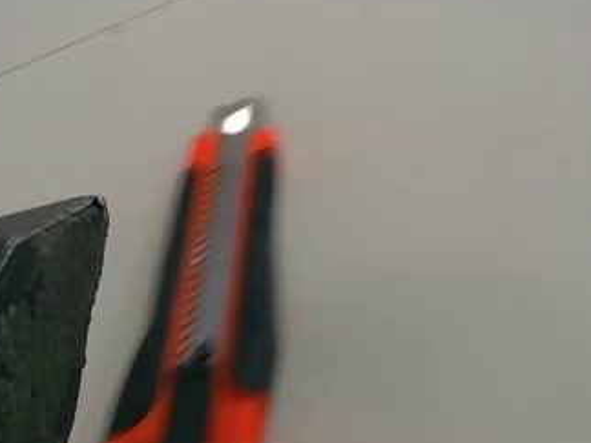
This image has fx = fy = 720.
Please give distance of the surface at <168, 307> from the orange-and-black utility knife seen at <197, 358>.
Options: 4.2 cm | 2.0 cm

2.0 cm

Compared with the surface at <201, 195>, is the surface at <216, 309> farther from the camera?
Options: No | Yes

No

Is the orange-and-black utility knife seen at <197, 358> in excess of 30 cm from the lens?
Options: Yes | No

No

